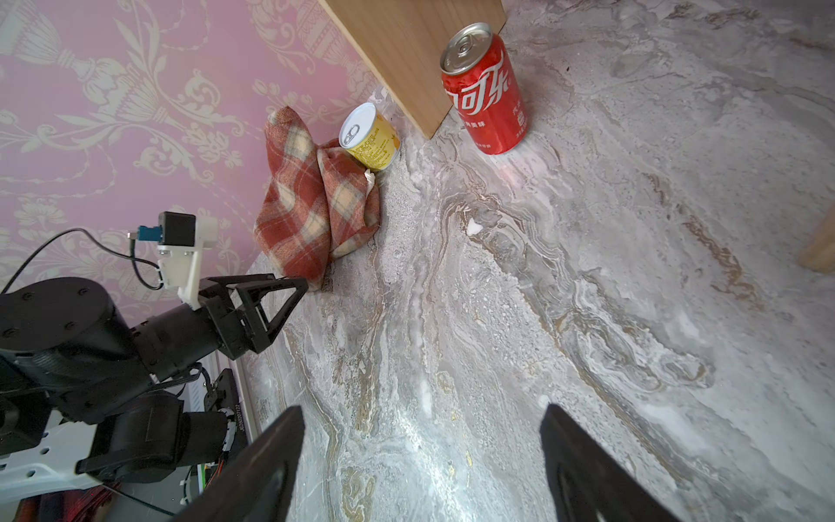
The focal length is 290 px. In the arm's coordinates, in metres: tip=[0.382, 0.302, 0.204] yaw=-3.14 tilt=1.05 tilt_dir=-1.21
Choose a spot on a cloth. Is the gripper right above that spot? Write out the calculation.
Cloth: at (317, 220)
Going straight down, the gripper lands at: (540, 425)
Error right in the image ≈ -0.273 m
Error up in the image ≈ 0.255 m
Image right, in the arm's axes = (cos(yaw), sin(yaw)) = (cos(-3.14), sin(-3.14)) = (-1.000, -0.002)
Image up, in the arm's axes = (-sin(yaw), cos(yaw)) = (0.002, -1.000)
Move = error right × image right + error up × image up = -0.273 × (-1.000, -0.002) + 0.255 × (0.002, -1.000) = (0.274, -0.254) m
Target = tip + move = (0.382, 0.302) + (0.274, -0.254) = (0.656, 0.048) m
Distance to move = √(0.274² + (-0.254)²) = 0.374 m
Lined up (within 0.02 m)? 0.374 ≥ 0.02, so no
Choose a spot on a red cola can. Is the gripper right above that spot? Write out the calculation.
Red cola can: at (479, 80)
Going straight down, the gripper lands at: (540, 425)
Error right in the image ≈ 0.015 m (measured parallel to the ground, though from here the point appears left of the landing spot)
Error up in the image ≈ 0.260 m
Image right, in the arm's axes = (cos(yaw), sin(yaw)) = (cos(-3.14), sin(-3.14)) = (-1.000, -0.002)
Image up, in the arm's axes = (-sin(yaw), cos(yaw)) = (0.002, -1.000)
Move = error right × image right + error up × image up = 0.015 × (-1.000, -0.002) + 0.260 × (0.002, -1.000) = (-0.014, -0.260) m
Target = tip + move = (0.382, 0.302) + (-0.014, -0.260) = (0.368, 0.042) m
Distance to move = √((-0.014)² + (-0.260)²) = 0.260 m
Lined up (within 0.02 m)? 0.260 ≥ 0.02, so no
